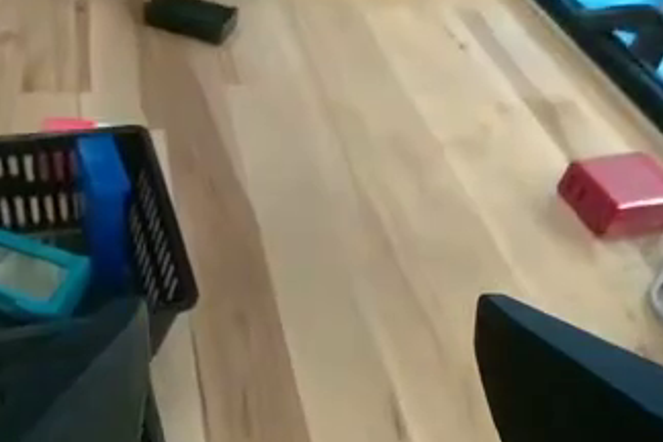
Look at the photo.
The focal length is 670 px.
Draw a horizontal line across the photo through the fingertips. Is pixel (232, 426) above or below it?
below

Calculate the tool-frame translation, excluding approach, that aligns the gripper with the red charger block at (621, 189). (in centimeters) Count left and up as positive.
[-19.5, -6.9]

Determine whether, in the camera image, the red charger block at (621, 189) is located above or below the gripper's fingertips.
above

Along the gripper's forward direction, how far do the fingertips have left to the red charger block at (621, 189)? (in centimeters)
26.4

